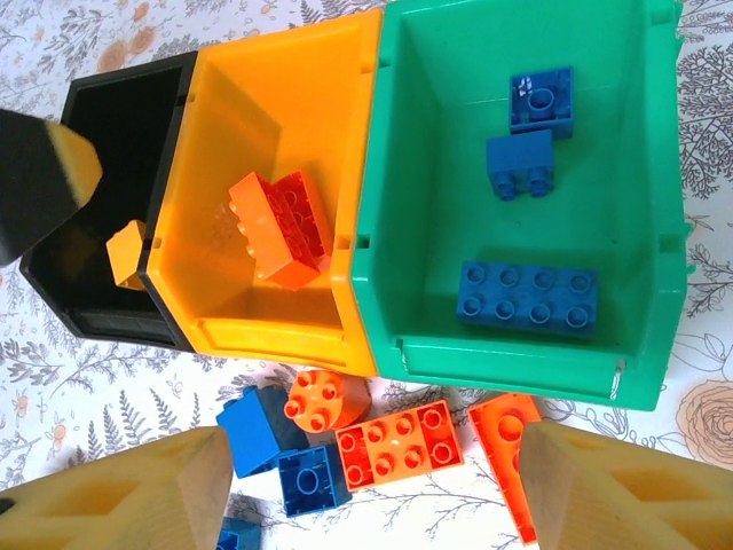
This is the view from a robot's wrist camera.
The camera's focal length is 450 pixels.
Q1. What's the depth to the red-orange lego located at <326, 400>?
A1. 22.2cm, roughly.

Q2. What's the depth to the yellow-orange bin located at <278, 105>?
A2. 29.5cm, roughly.

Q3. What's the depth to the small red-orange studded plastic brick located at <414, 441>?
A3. 22.3cm, roughly.

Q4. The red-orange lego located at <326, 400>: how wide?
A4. Probably around 2.8cm.

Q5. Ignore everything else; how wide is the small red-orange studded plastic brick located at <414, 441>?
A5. About 3.1cm, judging by the image.

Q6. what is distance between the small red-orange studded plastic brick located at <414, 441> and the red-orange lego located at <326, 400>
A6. 4.8cm

